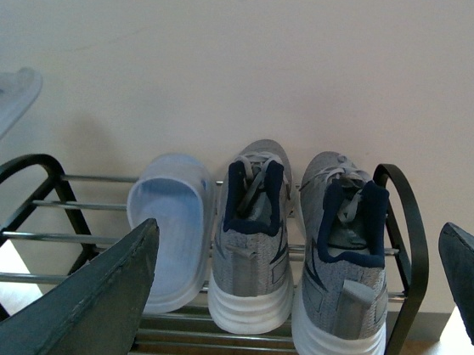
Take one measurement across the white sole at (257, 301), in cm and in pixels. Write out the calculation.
Physical size ≈ 7.6 cm
Endpoints: (208, 304), (291, 300)
Size in the image = √((291 - 208)² + (304 - 300)²) = 83 px
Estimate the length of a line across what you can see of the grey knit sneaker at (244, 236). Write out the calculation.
Physical size ≈ 6.3 cm
Endpoints: (215, 236), (286, 236)
Size in the image = 286 - 215 = 71 px
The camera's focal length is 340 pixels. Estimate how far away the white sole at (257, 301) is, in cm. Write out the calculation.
Depth = focal length · physical size / size in the image = 340 · 7.6 / 83 = 31.1 cm
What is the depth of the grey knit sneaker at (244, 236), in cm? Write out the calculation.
Depth = focal length · physical size / size in the image = 340 · 6.3 / 71 = 30.2 cm
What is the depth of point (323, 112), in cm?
46.4
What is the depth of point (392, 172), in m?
0.395
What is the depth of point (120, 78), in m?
0.449
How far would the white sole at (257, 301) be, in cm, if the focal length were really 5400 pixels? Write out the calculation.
Depth = focal length · physical size / size in the image = 5400 · 7.6 / 83 = 494.5 cm
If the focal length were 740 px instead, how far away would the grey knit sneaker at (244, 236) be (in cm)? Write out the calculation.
Depth = focal length · physical size / size in the image = 740 · 6.3 / 71 = 65.7 cm
